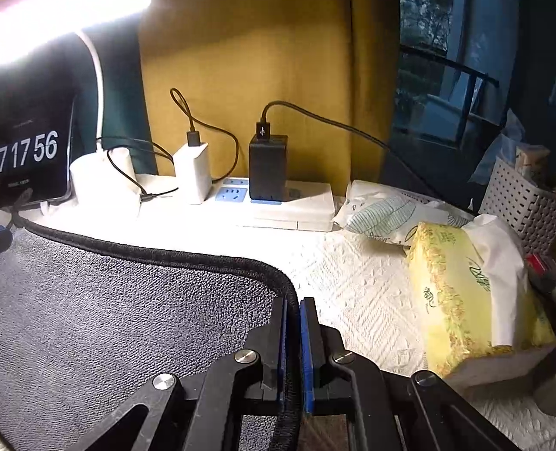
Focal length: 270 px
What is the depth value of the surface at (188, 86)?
28.2 cm, roughly.

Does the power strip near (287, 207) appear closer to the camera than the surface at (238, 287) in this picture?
no

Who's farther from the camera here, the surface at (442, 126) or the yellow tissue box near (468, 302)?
The surface at (442, 126) is the farther one.

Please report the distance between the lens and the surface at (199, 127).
It's 31.9 cm away.

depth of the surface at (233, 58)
About 24.7 cm.

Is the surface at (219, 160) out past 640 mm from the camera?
no

